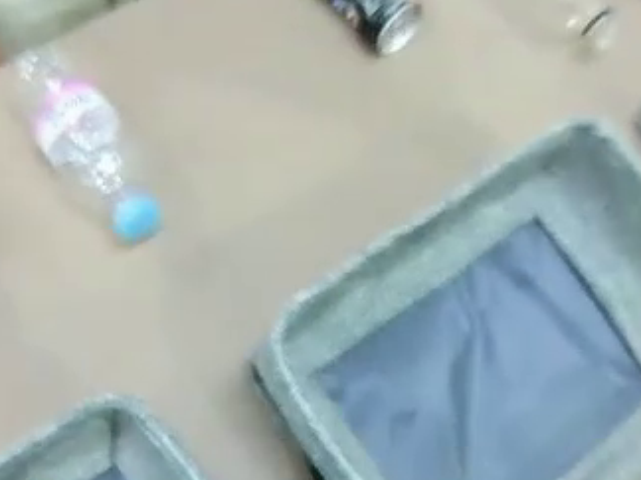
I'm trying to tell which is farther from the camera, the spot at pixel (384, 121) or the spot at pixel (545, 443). The spot at pixel (384, 121).
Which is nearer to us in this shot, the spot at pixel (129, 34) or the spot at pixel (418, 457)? The spot at pixel (418, 457).
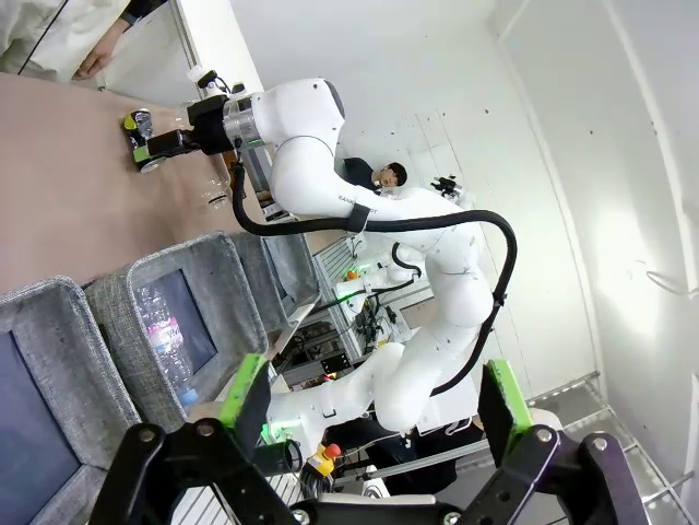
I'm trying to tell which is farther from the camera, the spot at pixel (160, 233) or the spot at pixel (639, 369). The spot at pixel (639, 369).
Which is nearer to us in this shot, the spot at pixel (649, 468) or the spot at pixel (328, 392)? The spot at pixel (328, 392).
